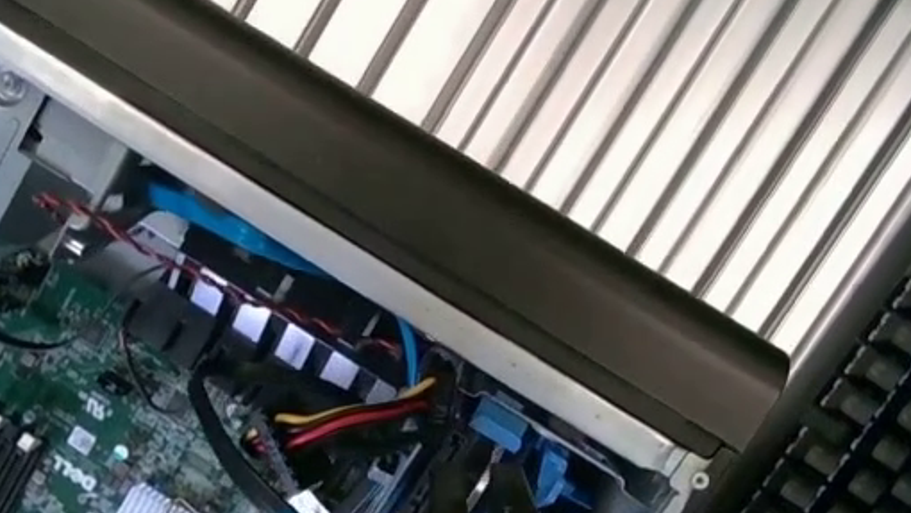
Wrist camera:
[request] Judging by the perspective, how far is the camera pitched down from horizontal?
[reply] 87 degrees
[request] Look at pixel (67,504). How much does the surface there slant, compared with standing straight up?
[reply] 90 degrees
